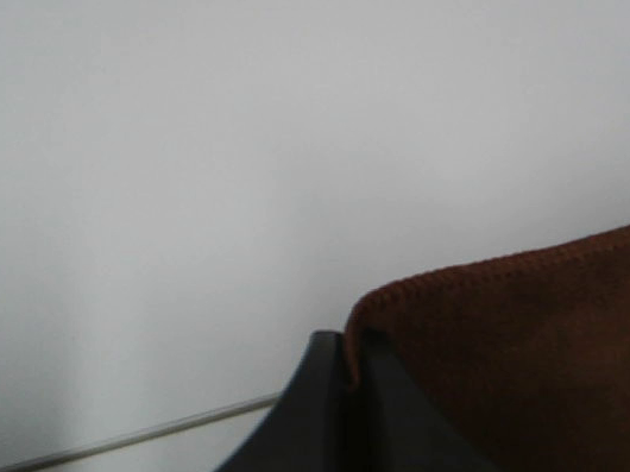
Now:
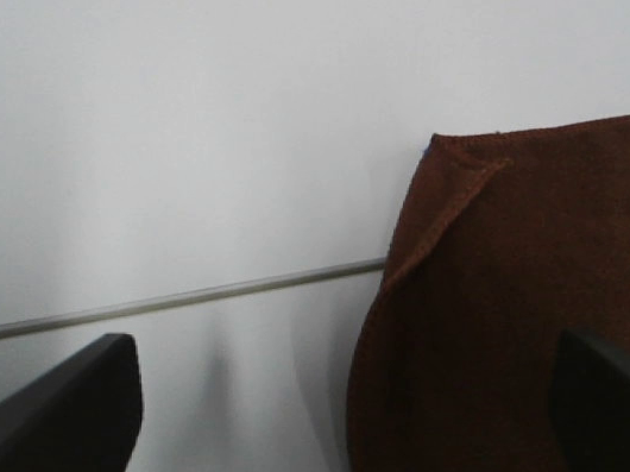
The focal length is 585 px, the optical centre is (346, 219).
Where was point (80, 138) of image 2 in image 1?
[85, 281]
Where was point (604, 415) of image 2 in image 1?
on the gripper
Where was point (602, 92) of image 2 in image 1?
[536, 200]
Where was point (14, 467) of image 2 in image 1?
on the gripper
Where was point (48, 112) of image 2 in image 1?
[57, 260]
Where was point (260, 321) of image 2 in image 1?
[245, 437]
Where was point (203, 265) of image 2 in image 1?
[193, 389]
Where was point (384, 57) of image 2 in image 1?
[345, 185]
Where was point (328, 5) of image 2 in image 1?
[296, 142]
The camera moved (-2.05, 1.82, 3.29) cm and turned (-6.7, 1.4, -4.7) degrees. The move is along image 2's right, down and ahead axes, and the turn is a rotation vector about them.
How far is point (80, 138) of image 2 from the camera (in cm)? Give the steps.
Same point in image 1: (85, 281)
Lens distortion: small
Corrected for the turn = (85, 281) rotated by (6.7, -1.4, 4.7) degrees = (67, 190)
Shift in y = 190 − 138 = 52 px
Pixels from centre = 190 − 219 = -29 px
Depth = (focal length × move down − pixels from centre × move ahead) / shift = (585 × 1.82 − (-29) × 3.29) / 52 = (1064.7 − (-95.41)) / 52 = 1160.11 / 52 = 22.3 cm
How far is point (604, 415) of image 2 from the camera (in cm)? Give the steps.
Same point in image 1: it moves with the camera, so can't triangulate
Depth ≈ 10.1 cm
